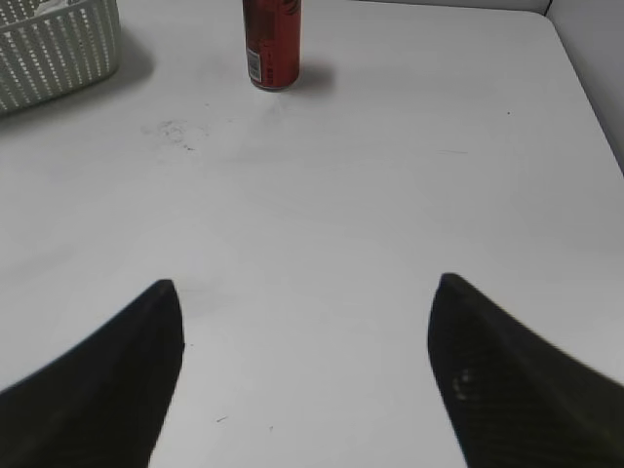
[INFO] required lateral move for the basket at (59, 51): left
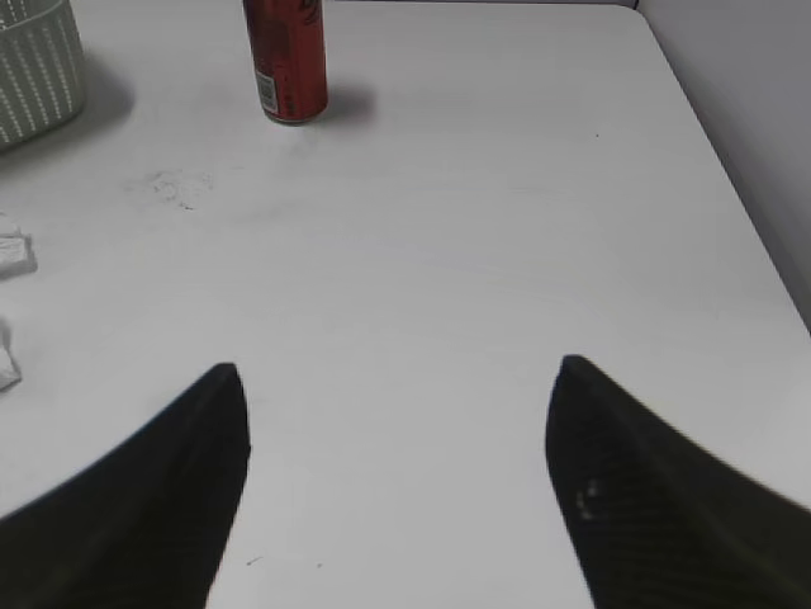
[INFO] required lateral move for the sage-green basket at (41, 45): left
